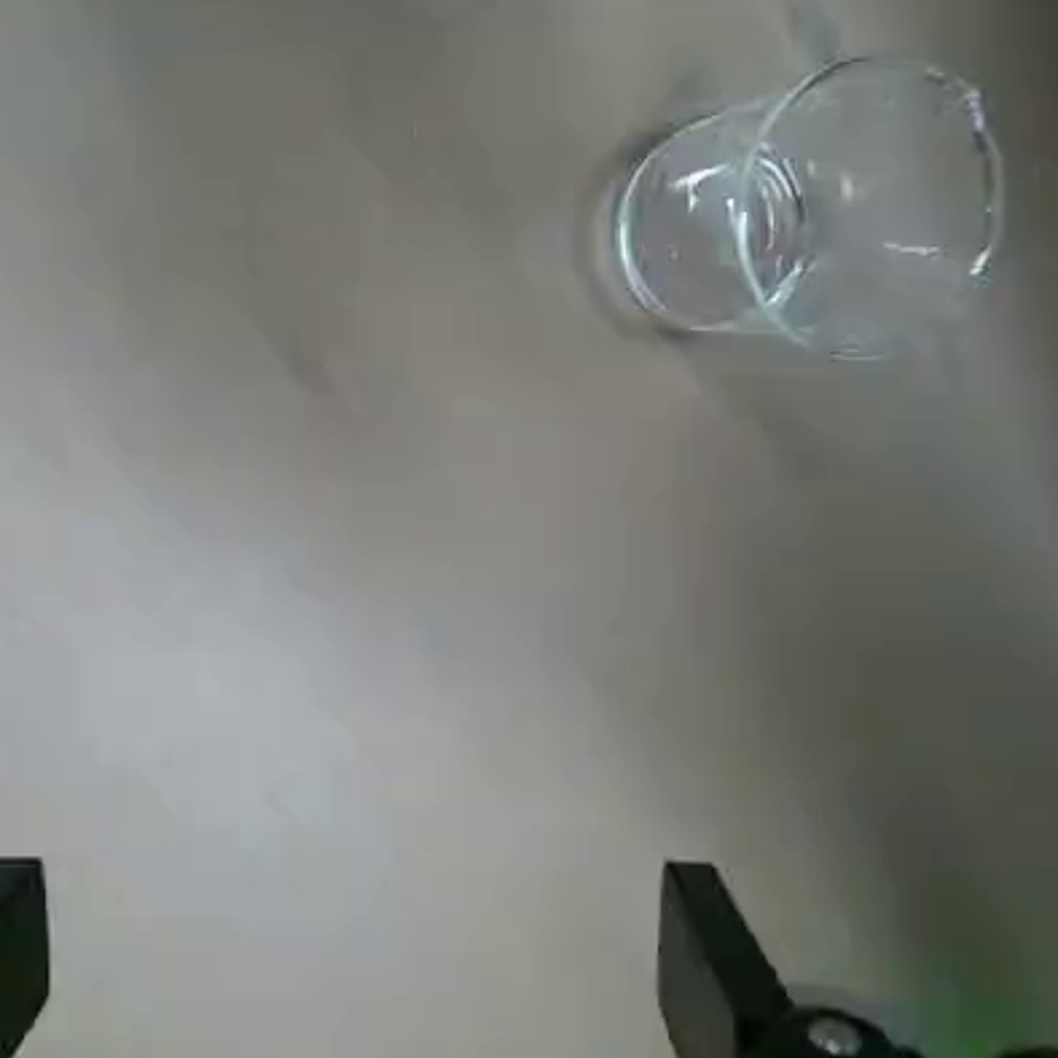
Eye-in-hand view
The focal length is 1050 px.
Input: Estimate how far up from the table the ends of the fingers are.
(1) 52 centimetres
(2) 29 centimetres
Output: 2
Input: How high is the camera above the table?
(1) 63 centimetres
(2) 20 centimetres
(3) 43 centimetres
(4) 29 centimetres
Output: 3
